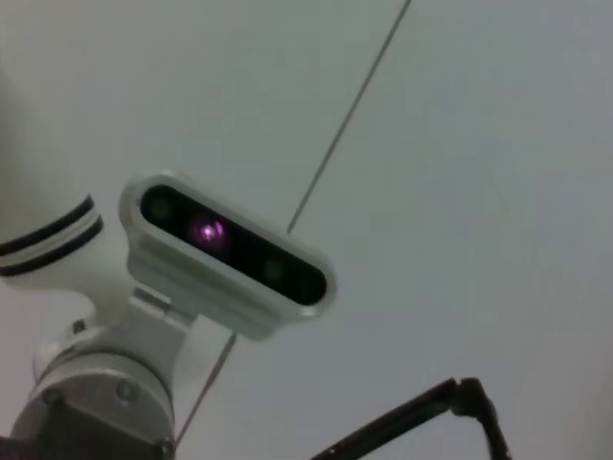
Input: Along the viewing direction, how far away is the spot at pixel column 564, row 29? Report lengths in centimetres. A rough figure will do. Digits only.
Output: 75
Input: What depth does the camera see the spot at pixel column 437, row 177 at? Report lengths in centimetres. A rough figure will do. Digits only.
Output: 77
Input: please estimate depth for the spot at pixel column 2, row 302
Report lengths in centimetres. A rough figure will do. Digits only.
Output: 77
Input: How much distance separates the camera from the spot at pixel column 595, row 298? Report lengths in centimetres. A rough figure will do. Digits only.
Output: 81
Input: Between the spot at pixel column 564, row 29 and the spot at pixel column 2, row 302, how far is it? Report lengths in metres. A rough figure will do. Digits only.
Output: 0.51
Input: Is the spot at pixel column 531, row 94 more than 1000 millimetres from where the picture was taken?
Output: no
